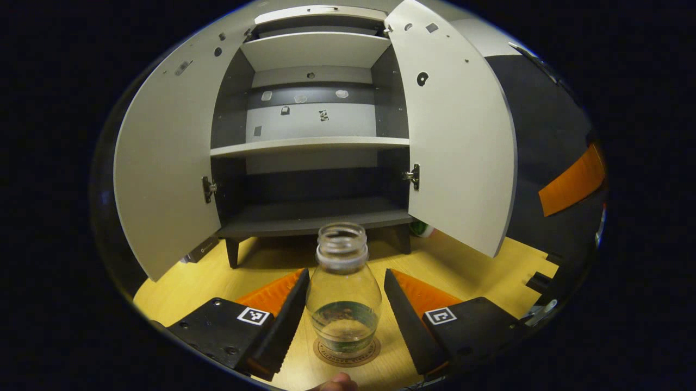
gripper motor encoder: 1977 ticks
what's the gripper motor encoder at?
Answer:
The gripper motor encoder reads 1977 ticks.
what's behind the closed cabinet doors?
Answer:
The cabinet doors aren't closed, they're both swung open.
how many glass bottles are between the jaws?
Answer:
There is one glass bottle between the jaws.
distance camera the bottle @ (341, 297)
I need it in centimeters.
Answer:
Roughly 10.5 cm.
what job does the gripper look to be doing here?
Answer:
It looks like it's about to grasp the clear bottle, possibly to put it in the cabinet.
